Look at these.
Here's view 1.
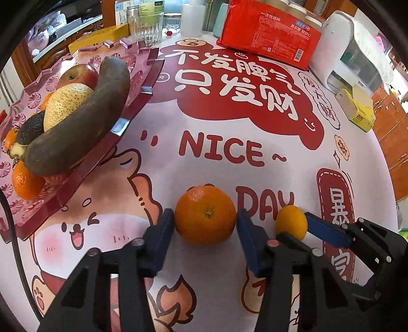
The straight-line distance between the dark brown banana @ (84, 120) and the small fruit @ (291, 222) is eighteen centimetres.
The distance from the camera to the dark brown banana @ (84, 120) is eight centimetres.
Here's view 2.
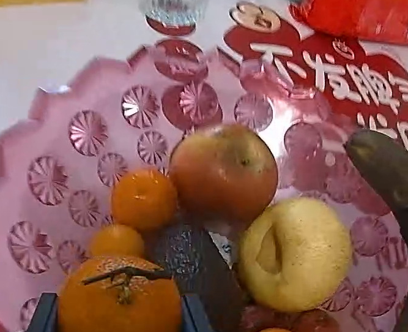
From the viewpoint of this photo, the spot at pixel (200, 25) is forty-one centimetres away.
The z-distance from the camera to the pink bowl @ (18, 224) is eighteen centimetres.
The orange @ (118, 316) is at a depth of nine centimetres.
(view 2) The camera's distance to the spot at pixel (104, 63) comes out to twenty-three centimetres.
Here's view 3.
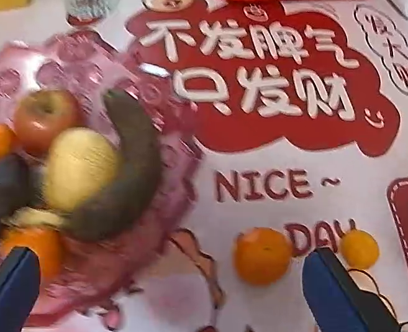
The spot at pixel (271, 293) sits twenty-nine centimetres from the camera.
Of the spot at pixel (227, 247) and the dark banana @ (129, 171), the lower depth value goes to the dark banana @ (129, 171).
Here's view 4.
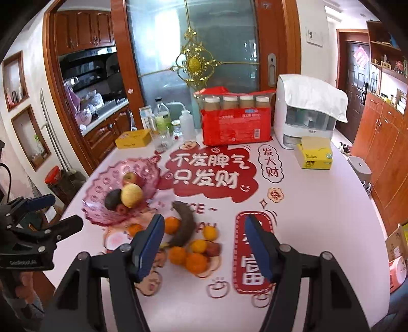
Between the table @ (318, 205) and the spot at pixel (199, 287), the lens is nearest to the spot at pixel (199, 287).
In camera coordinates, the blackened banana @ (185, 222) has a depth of thirty-five centimetres.
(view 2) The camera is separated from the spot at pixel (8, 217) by seventeen centimetres.
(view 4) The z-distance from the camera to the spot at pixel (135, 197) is thirty-nine centimetres.
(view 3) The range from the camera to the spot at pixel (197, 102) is forty centimetres.
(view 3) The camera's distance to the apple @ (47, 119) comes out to thirty centimetres.
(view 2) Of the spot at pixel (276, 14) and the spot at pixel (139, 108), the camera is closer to the spot at pixel (139, 108).
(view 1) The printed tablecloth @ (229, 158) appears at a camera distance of sixteen centimetres.
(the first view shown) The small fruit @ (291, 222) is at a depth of twelve centimetres.
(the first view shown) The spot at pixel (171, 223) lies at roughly eleven centimetres from the camera.
